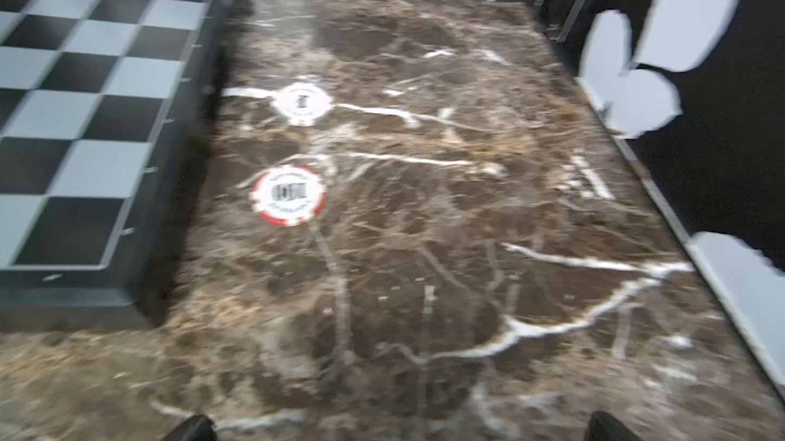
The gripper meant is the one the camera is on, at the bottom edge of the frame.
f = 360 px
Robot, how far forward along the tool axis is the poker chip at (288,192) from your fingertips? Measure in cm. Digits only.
12.5
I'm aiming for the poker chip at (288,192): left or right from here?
left
